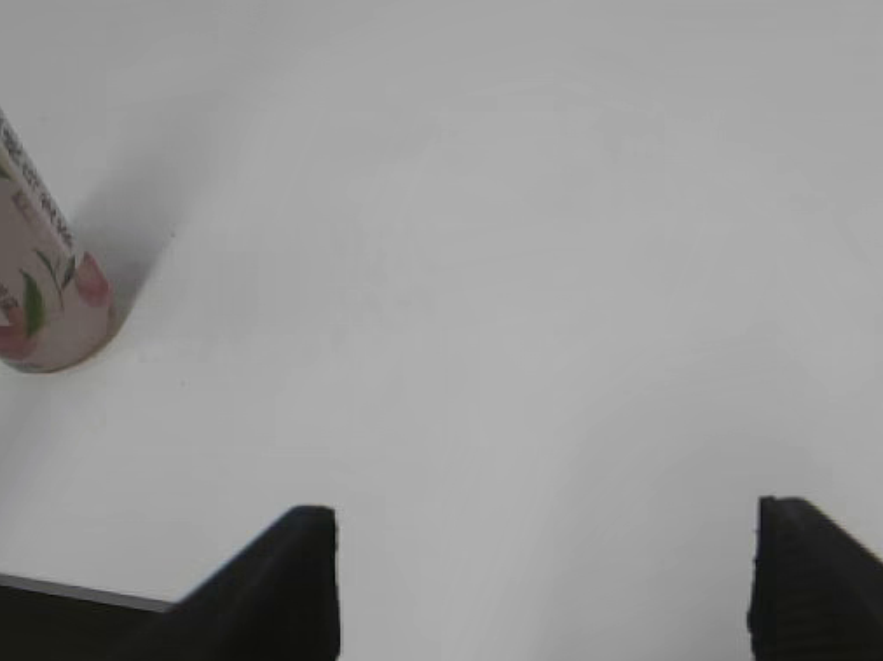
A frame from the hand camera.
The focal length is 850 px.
Left or right of the gripper: the bottle? Answer: Left
How deep is the bottle relative to the fingertips, in the gripper's pointing direction? Roughly is fine. Answer: Roughly 11 inches
